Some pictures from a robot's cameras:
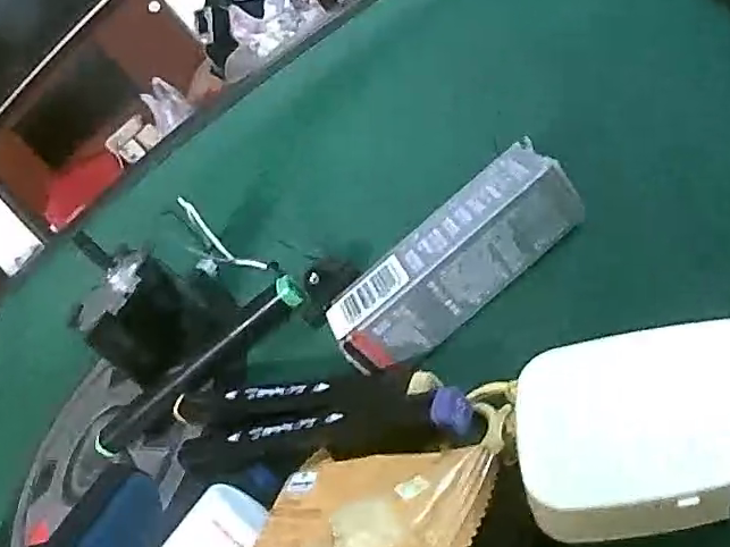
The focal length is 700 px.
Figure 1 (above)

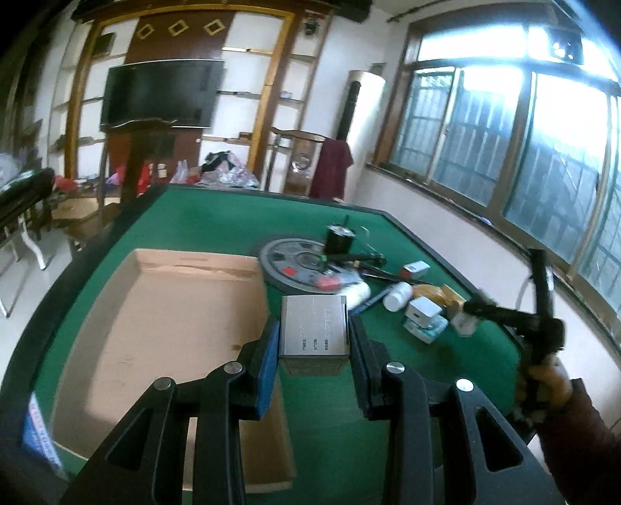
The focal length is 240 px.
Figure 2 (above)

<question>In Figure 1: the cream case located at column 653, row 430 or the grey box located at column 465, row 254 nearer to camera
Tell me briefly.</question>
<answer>The nearer one is the cream case.</answer>
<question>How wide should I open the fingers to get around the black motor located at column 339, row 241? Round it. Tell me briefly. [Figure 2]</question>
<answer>About 2 in across.</answer>
